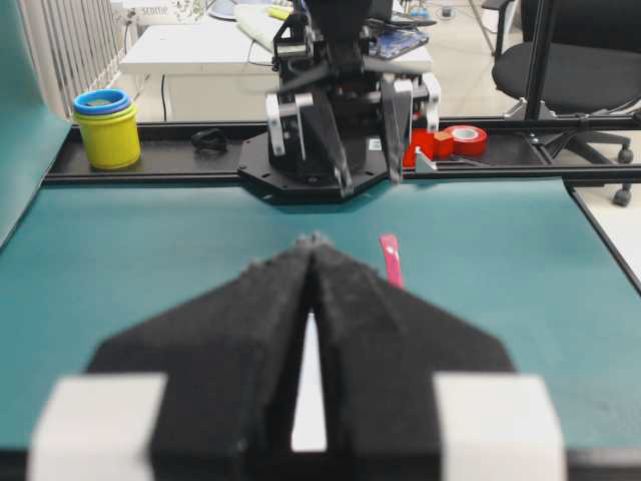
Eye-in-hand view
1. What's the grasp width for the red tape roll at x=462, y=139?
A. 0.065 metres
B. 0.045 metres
B
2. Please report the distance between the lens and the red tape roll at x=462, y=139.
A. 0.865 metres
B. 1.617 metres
A
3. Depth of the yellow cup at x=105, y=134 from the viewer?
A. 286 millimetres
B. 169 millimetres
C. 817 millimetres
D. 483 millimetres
C
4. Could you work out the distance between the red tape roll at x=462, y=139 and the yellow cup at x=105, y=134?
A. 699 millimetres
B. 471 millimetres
B
